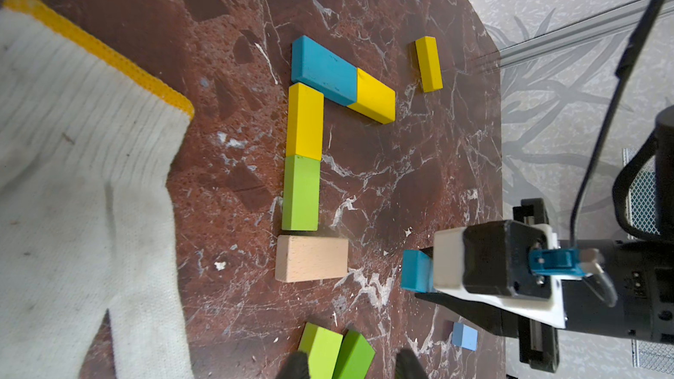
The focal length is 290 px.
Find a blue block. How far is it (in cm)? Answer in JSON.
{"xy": [321, 69], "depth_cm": 22.1}
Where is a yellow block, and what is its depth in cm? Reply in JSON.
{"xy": [304, 137], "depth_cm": 20.9}
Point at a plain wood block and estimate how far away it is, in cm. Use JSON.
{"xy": [309, 257], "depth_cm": 20.6}
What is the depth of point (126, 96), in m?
0.135
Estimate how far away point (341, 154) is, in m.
0.256
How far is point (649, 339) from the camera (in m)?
0.163
